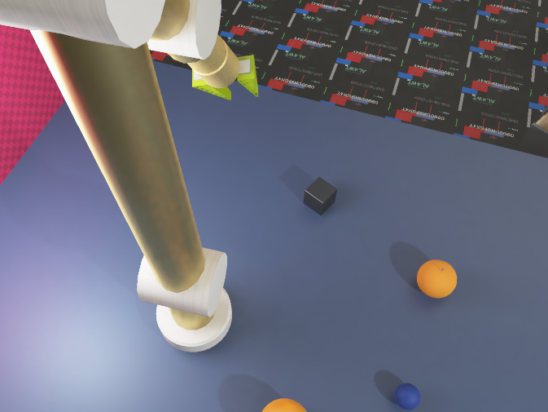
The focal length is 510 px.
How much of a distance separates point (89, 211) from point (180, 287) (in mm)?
396

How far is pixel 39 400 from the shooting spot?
0.796 meters

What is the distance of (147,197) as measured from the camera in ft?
1.611

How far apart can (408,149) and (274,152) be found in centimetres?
28.5

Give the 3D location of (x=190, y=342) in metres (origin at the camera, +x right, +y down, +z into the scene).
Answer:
(-0.135, 0.219, 0.817)

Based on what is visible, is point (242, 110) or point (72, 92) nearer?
point (72, 92)

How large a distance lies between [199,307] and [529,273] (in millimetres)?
613

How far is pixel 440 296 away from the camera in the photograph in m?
0.875

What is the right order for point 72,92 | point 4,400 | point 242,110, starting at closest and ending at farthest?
point 72,92 < point 4,400 < point 242,110

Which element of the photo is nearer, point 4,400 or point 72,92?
point 72,92

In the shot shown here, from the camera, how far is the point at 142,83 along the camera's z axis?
38.5 cm

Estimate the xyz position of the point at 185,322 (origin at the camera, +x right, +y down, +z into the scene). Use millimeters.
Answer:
(-140, 183, 802)

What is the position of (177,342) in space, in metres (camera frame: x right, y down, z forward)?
(-0.156, 0.219, 0.819)

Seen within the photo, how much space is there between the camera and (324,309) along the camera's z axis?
0.890 meters

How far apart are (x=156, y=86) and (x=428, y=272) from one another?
0.617 metres

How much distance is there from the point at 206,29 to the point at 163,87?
2.031 ft

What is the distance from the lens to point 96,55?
0.339m

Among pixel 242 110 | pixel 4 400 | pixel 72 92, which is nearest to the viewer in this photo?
pixel 72 92

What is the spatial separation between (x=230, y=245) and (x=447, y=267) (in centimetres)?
38.7

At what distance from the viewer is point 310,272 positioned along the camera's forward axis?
929 mm

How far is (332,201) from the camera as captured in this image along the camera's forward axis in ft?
3.281

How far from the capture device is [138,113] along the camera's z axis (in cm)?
39.9
